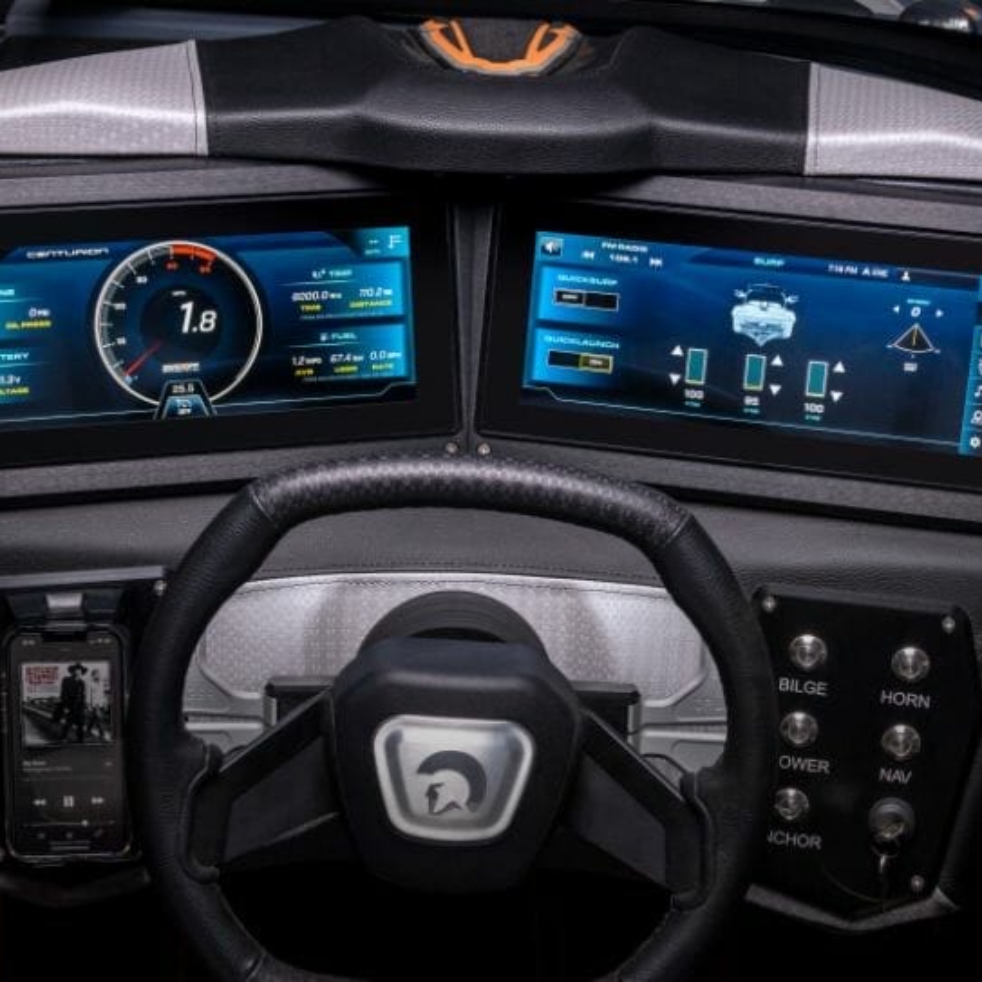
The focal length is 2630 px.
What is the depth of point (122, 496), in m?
1.654
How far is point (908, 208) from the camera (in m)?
1.598
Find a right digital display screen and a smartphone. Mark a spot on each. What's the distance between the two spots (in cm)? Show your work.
Right digital display screen: pixel (780, 344), depth ≈ 162.6 cm
Smartphone: pixel (64, 745), depth ≈ 164.9 cm
Difference in the image plane ≈ 51.3 cm
Depth difference = 164.9 - 162.6 = 2.3 cm
Straight-line distance = sqrt(difference in the image plane^2 + depth difference^2) = sqrt(51.3^2 + 2.3^2) = 51.4 cm
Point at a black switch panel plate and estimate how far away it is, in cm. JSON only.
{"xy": [858, 747], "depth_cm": 167.3}
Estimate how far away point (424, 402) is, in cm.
167.0
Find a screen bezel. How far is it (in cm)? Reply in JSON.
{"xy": [158, 433], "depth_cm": 164.1}
